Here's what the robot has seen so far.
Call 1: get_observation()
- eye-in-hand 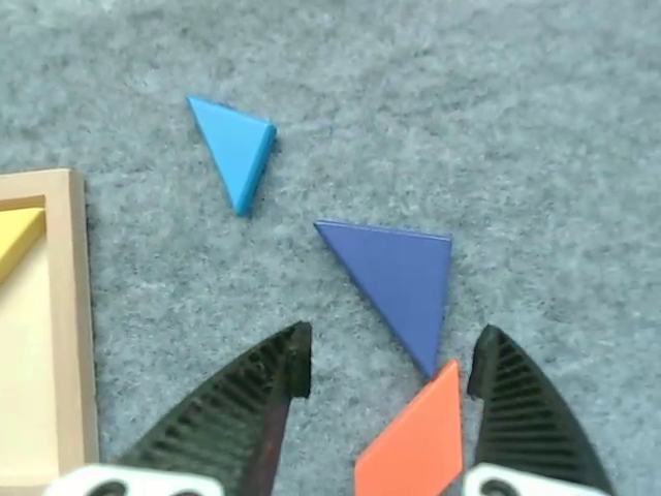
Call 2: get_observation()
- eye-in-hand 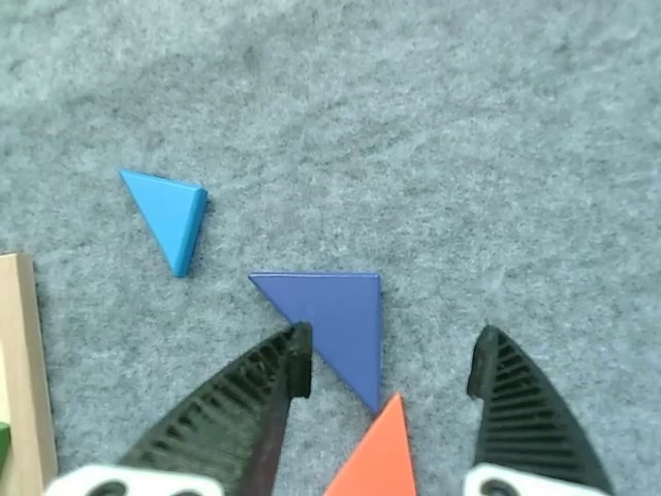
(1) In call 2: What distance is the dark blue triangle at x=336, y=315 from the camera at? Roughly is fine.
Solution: ~6 inches.
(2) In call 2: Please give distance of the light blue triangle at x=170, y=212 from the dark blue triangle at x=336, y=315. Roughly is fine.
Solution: ~3 inches.
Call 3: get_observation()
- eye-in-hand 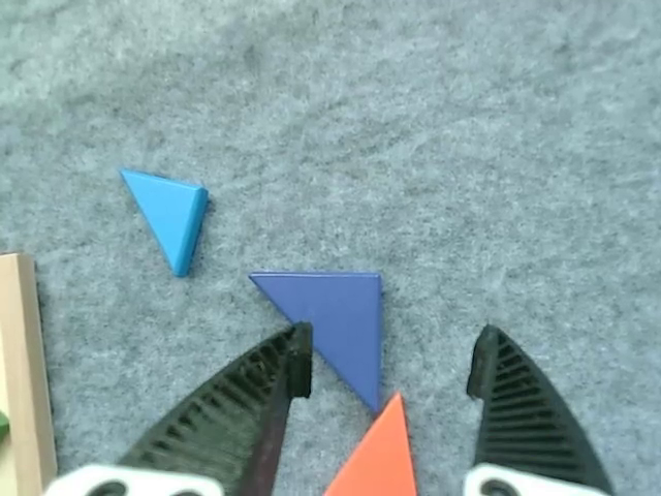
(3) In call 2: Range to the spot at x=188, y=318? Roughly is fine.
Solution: ~7 inches.
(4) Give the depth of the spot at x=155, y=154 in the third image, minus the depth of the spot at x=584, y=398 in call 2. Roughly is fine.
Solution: 1 inch.
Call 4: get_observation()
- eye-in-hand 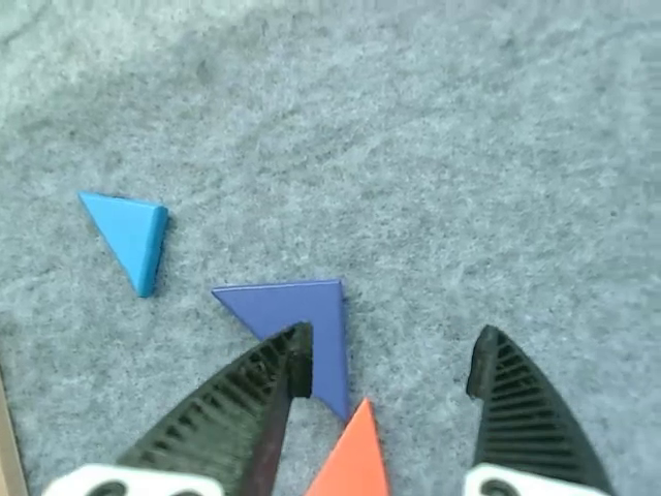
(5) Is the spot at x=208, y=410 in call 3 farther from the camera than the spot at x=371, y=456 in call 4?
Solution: No.
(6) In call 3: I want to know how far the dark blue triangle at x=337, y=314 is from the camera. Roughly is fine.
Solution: ~6 inches.
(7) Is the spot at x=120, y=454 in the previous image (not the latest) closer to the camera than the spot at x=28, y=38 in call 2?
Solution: Yes.
